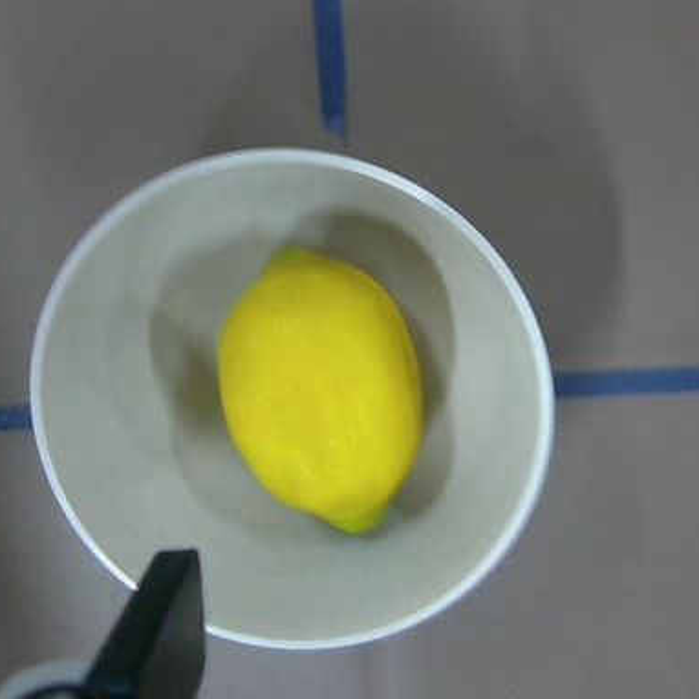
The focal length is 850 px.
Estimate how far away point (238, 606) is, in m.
0.268
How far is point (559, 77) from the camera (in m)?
0.288
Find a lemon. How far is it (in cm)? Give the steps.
Pixel: (317, 355)
Endpoints: (269, 491), (375, 280)
Span in the image = √((375 - 269)² + (491 - 280)²) = 236 px
True span ≈ 7.4 cm
Distance from the camera = focal length · true span / span in the image = 850 · 7.4 / 236 = 26.7 cm
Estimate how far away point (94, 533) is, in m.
0.260
